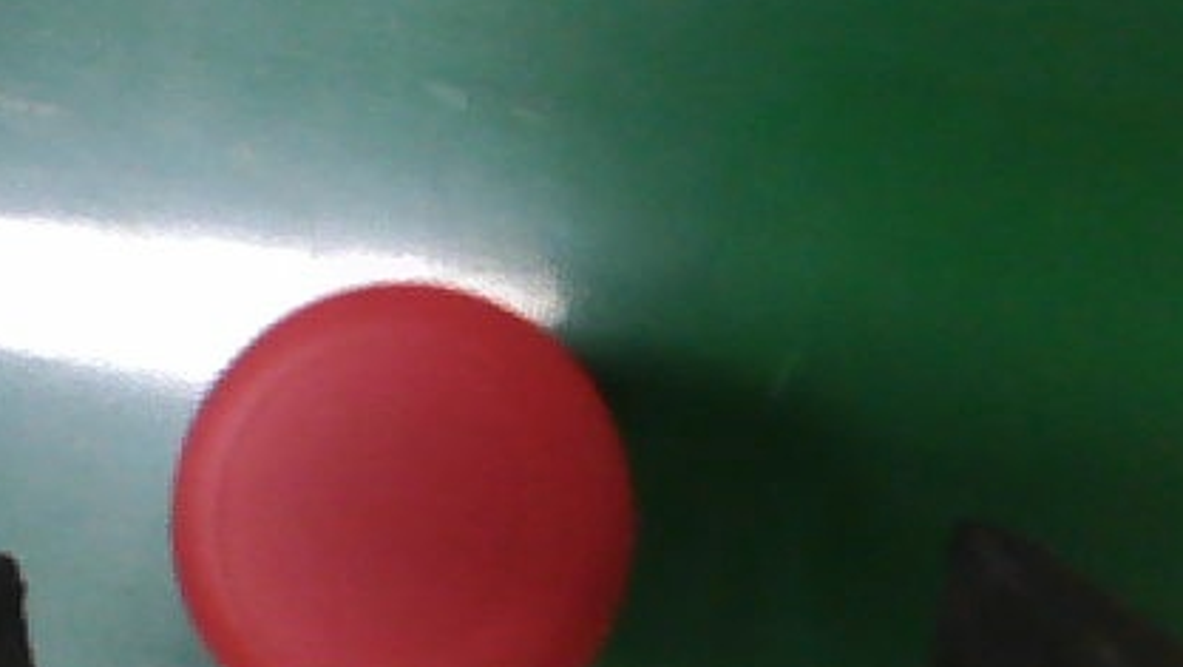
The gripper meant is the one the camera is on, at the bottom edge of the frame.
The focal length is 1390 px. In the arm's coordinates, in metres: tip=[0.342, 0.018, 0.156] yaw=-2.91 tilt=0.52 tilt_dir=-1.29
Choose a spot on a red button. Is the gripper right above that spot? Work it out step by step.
Red button: pixel (404, 500)
Going straight down, the gripper lands at: (509, 648)
Error right in the picture ≈ -0.008 m
Error up in the picture ≈ 0.012 m
Picture right, in the arm's axes = (cos(yaw), sin(yaw)) = (cos(-2.91), sin(-2.91)) = (-0.973, -0.230)
Picture up, in the arm's axes = (-sin(yaw), cos(yaw)) = (0.230, -0.973)
Move = error right × picture right + error up × picture up = -0.008 × (-0.973, -0.230) + 0.012 × (0.230, -0.973) = (0.011, -0.010) m
Target = tip + move = (0.342, 0.018) + (0.011, -0.010) = (0.353, 0.008) m
Distance to move = √(0.011² + (-0.010)²) = 0.015 m
Lined up (within 0.02 m)? 0.015 < 0.02, so yes
